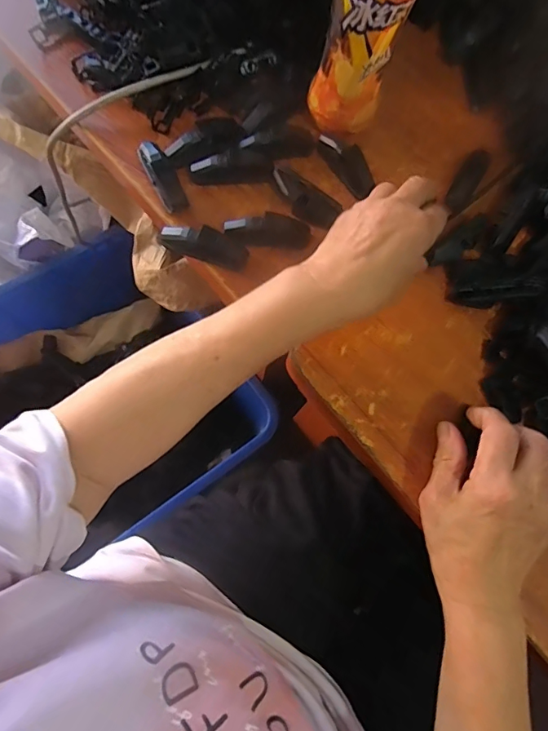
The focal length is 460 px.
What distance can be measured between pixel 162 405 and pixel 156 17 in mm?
363

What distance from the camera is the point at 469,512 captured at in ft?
1.009

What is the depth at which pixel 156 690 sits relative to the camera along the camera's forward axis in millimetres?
235

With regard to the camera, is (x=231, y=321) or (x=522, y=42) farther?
(x=522, y=42)

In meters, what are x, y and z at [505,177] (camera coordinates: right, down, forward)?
(0.226, -0.184, 0.452)

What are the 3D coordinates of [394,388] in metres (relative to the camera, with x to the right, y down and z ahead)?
(0.098, 0.019, 0.378)

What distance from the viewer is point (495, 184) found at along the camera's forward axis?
450 mm

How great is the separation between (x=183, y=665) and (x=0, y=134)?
0.658 metres

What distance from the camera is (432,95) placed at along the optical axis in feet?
1.573

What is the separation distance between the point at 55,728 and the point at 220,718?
0.092 m

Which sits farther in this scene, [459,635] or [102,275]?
[102,275]

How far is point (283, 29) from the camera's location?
0.461 meters

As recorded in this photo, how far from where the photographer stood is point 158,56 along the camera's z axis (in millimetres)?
428

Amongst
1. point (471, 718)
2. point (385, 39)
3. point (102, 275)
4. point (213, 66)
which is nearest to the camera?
point (471, 718)

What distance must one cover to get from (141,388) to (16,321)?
0.562 metres

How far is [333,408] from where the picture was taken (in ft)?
1.206

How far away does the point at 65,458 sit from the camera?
0.281 m

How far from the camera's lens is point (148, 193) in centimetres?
41.4

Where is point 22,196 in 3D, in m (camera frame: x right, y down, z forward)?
(-0.418, -0.281, 0.767)

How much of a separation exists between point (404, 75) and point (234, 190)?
0.763 ft

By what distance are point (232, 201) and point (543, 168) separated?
0.954 feet

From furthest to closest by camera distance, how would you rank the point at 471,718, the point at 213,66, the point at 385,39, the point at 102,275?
the point at 102,275 → the point at 213,66 → the point at 385,39 → the point at 471,718
